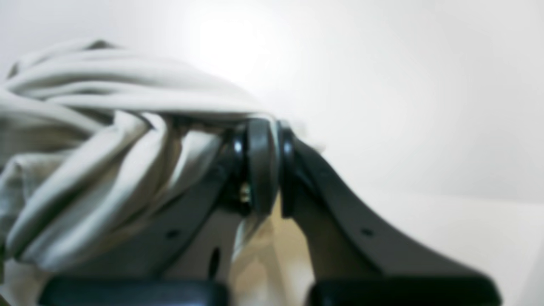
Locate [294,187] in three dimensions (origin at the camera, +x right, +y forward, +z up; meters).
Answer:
(0.009, 0.095, -0.014)

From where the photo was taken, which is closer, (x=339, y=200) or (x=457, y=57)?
(x=339, y=200)

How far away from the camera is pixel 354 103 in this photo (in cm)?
20.8

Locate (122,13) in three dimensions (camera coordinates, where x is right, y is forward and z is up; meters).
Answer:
(-0.130, 0.200, 0.121)

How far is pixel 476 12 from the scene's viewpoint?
21.2 centimetres

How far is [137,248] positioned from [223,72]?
7.01 inches

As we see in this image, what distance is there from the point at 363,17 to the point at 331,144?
0.118 meters

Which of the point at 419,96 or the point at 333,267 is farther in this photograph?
the point at 419,96

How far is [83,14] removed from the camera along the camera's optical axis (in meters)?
0.199

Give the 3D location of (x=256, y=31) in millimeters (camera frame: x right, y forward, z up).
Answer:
(-14, 204, 107)

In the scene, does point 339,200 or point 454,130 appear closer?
point 339,200

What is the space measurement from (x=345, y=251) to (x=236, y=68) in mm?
183

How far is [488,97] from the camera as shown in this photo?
0.212m

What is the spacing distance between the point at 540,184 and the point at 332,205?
0.278 metres

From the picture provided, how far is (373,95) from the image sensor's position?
8.21 inches

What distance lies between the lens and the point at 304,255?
0.671 ft

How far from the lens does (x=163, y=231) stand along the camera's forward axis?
0.191ft

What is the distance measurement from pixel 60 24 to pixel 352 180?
0.289 m

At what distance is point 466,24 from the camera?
0.211 metres

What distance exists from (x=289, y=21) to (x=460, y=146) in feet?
0.632

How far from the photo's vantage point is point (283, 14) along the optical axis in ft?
0.673
